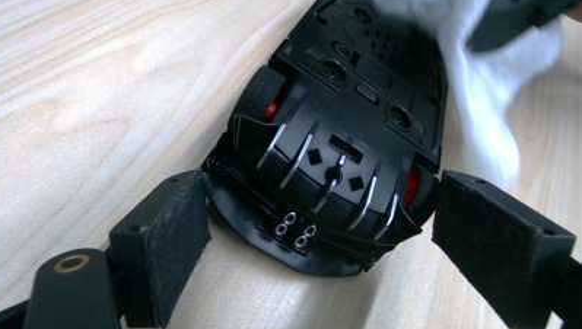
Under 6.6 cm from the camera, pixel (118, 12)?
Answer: No
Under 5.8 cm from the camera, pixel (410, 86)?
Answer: No
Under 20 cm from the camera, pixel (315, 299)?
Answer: Yes
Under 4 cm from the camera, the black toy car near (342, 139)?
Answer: No
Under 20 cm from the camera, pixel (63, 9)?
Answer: Yes
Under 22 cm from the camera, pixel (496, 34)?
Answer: Yes
